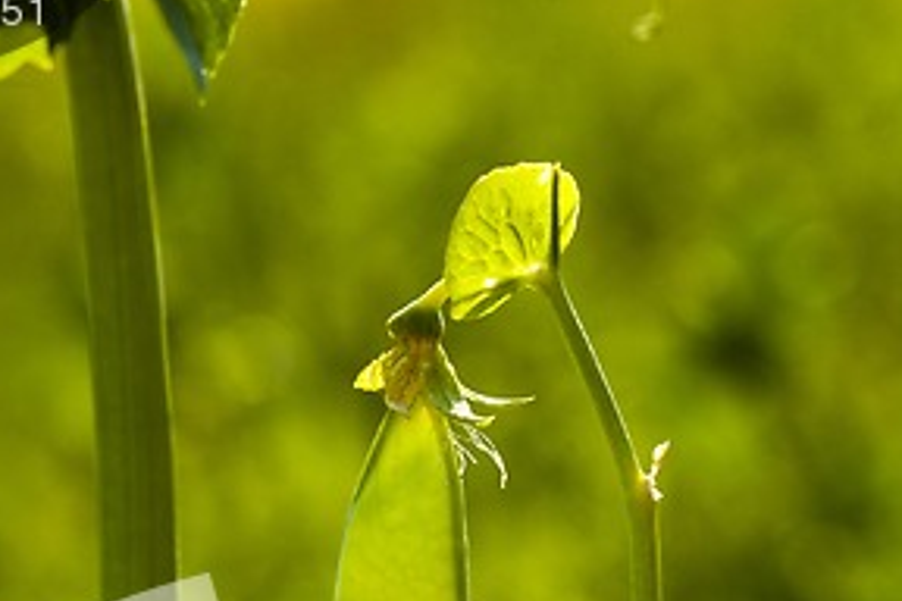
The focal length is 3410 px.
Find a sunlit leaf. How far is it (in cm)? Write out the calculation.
Pixel: (508, 236)
Opposite edges: (452, 311), (559, 164)
Size in the image = √((559 - 452)² + (311 - 164)²) = 182 px
True size ≈ 1.8 cm
Depth = focal length · true size / size in the image = 3410 · 1.8 / 182 = 33.7 cm
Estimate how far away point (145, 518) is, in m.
0.349
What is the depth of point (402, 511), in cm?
34.3
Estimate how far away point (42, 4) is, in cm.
34.8
